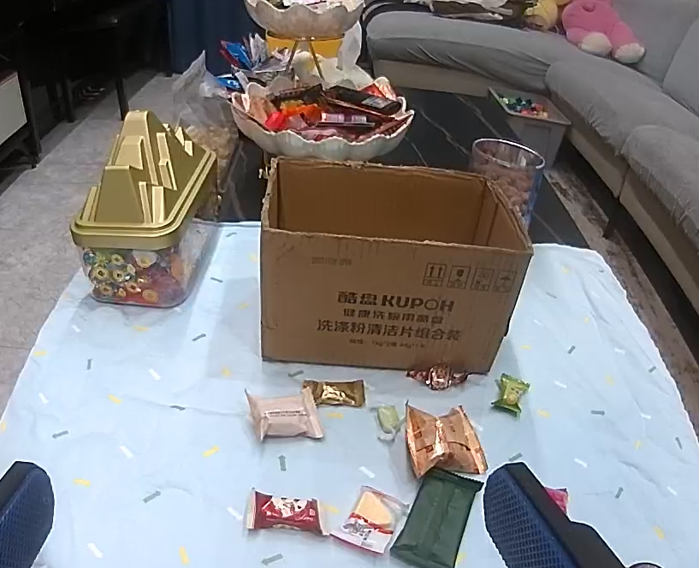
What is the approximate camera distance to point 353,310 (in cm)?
46.6

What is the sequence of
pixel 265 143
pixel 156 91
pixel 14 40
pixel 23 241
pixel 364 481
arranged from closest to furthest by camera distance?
pixel 364 481
pixel 265 143
pixel 23 241
pixel 14 40
pixel 156 91

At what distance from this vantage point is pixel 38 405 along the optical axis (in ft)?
1.406

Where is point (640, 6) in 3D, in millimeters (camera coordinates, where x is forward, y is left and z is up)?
(2110, -1529, 1405)

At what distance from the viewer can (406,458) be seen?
1.436 ft

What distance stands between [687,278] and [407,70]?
1.377m

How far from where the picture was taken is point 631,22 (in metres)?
2.146

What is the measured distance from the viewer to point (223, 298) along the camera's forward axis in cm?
57.5

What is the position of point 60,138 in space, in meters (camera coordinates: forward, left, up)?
(1.911, 1.189, 0.638)

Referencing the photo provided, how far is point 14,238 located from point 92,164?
1.608ft

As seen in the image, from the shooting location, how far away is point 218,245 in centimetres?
65.7

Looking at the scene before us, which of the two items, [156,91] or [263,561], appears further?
[156,91]

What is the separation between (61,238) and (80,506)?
1213mm

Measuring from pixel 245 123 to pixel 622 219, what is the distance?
4.620 feet

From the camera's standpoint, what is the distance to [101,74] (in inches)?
87.40

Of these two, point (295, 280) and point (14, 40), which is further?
point (14, 40)

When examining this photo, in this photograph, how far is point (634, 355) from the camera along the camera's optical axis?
56.4 cm

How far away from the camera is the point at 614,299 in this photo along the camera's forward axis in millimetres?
646

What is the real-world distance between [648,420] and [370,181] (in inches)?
15.55

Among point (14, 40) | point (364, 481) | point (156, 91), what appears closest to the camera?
point (364, 481)

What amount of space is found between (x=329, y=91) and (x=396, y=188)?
0.366 m

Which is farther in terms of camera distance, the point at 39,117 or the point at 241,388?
the point at 39,117

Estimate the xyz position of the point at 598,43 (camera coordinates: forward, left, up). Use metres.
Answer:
(2.064, -1.185, 1.109)
